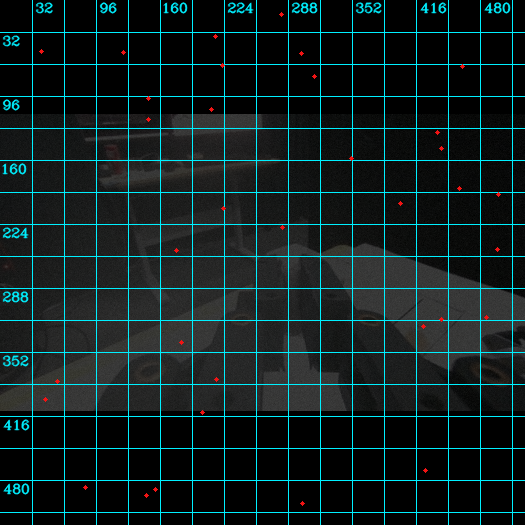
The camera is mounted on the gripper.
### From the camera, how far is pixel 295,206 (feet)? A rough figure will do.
~9 feet

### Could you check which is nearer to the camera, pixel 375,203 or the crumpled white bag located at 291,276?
the crumpled white bag located at 291,276

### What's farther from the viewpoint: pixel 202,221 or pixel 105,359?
pixel 202,221

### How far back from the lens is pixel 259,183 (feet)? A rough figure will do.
~8 feet

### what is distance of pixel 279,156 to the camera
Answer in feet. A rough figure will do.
~8 feet

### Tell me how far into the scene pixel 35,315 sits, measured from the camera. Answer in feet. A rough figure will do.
~5 feet

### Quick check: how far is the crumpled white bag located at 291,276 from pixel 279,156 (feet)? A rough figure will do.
~8 feet

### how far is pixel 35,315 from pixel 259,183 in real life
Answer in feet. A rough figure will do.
~6 feet

